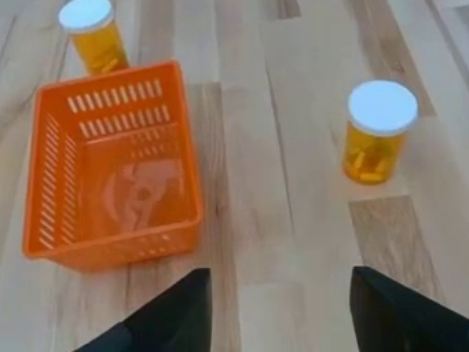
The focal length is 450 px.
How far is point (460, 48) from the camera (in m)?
0.408
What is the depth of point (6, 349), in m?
0.293
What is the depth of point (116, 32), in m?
0.389
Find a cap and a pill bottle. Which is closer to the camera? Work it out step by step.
Cap: at (87, 13), depth ≈ 37.5 cm
Pill bottle: at (384, 109), depth ≈ 29.0 cm
Compare the depths: 29.0 < 37.5
Closer: pill bottle
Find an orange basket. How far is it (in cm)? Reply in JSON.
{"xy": [114, 194], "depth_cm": 35.2}
